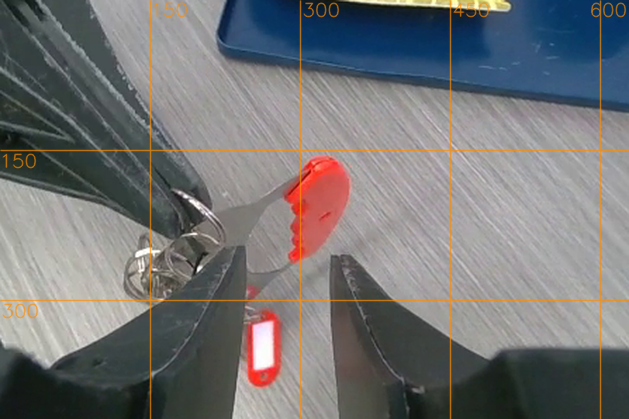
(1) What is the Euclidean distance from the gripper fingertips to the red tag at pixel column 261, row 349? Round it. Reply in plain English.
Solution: Right now, the red tag at pixel column 261, row 349 is 20 centimetres from the gripper tips.
